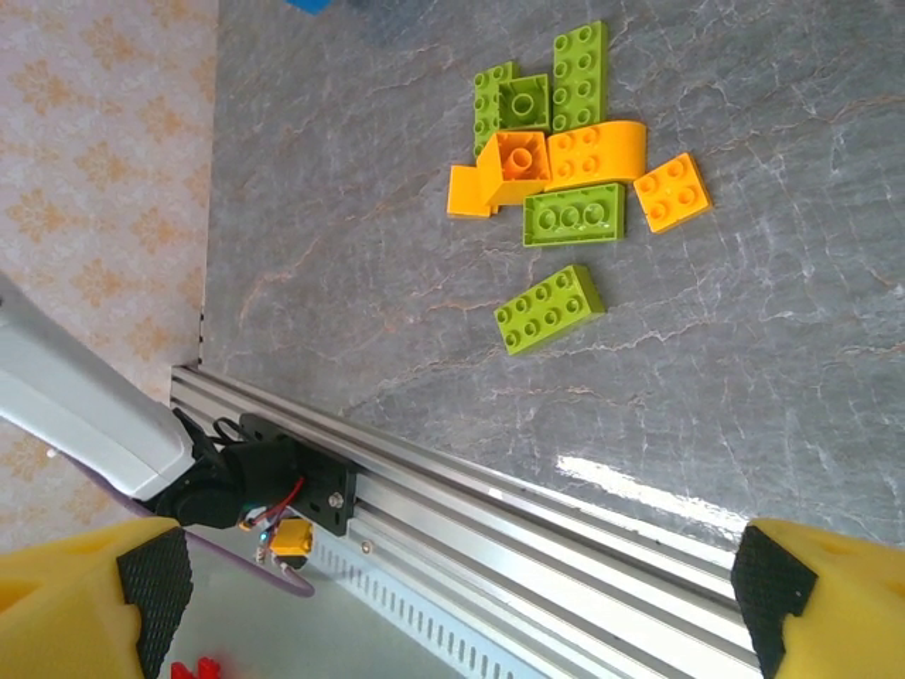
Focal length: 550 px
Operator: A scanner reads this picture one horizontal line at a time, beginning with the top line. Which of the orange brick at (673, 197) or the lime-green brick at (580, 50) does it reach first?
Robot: the lime-green brick
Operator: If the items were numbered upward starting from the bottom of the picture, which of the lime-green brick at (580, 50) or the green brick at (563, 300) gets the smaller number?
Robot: the green brick
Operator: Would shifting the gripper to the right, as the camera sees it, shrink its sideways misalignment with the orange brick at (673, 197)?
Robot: yes
